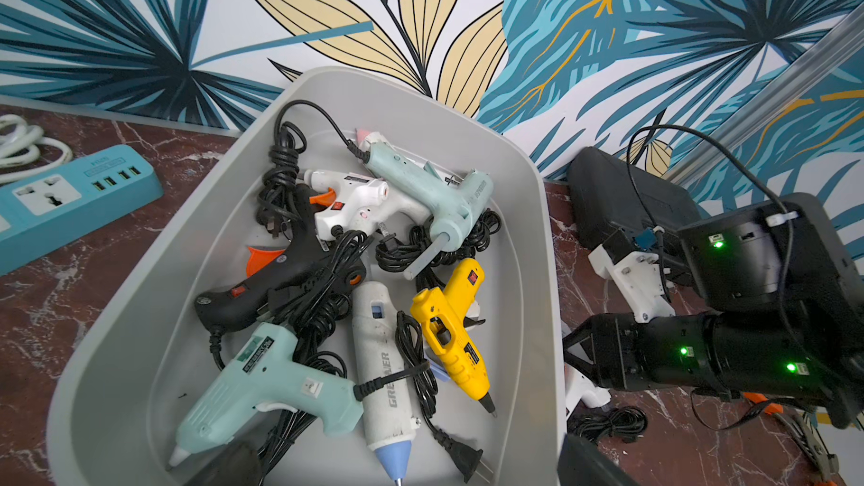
Is the robot hand farther right than the mint glue gun near (261, 382)? Write 1 for yes and 0 for no. Answer: 1
Looking at the mint glue gun near (261, 382), would the white glue gun near (366, 204) have to come closer to the camera or go farther from it to end up there? Answer: Closer.
For moving the mint glue gun near (261, 382) to the white glue gun near (366, 204), state the direction in the image: up or down. Answer: Up.
is the gripper right of the white glue gun near (366, 204)? Write 1 for yes and 0 for no. Answer: 1
